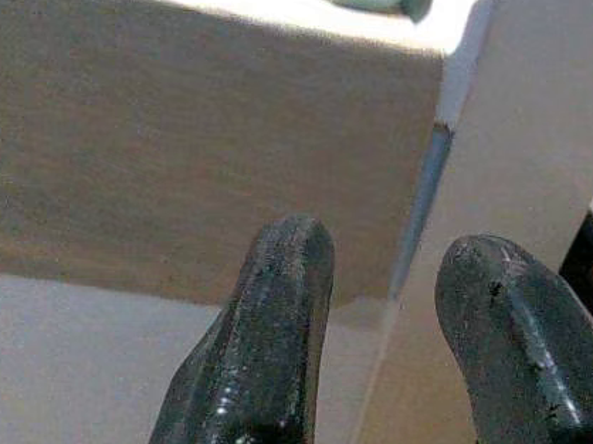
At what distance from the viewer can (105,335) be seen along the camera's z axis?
16.61 inches

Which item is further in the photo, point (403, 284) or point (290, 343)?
point (403, 284)

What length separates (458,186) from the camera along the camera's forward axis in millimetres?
343

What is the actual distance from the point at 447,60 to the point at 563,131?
8.5 cm

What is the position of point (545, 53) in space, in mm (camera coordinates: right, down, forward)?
(134, -92, 300)

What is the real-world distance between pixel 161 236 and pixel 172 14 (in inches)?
5.40

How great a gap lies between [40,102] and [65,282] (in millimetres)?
132

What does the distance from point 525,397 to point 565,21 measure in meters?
0.283

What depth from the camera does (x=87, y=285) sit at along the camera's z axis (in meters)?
0.396

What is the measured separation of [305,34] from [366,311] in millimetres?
196

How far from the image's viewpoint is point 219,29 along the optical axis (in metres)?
0.297

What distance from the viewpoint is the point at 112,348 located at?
1.406 feet

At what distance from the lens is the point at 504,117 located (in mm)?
319

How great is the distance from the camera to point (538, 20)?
291 mm

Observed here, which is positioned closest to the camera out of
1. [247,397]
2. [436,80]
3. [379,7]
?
[247,397]

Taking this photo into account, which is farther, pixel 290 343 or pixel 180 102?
pixel 180 102

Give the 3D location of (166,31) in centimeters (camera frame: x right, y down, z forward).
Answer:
(-6.6, -9.8, 29.8)

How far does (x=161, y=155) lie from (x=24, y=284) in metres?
0.147

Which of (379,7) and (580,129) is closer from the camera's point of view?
(580,129)

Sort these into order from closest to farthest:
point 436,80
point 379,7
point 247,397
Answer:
point 247,397 < point 436,80 < point 379,7

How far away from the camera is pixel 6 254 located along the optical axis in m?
0.383

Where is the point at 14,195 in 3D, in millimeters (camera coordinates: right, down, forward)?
(-167, -17, 356)

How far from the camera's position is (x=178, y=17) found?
295 millimetres
